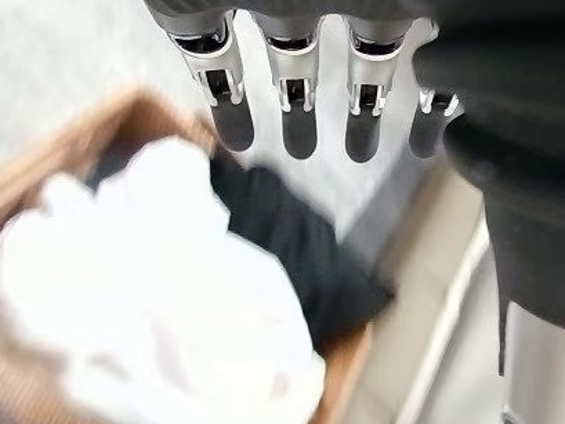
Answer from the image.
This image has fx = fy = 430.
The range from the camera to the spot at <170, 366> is 394 mm.
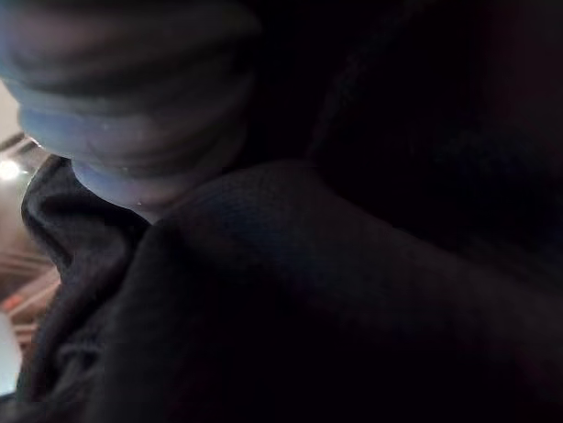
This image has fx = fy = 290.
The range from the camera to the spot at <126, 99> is 52 mm.
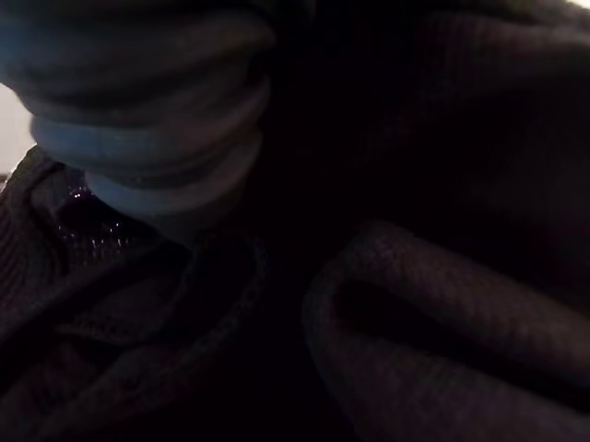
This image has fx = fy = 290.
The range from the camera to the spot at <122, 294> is 67 mm.
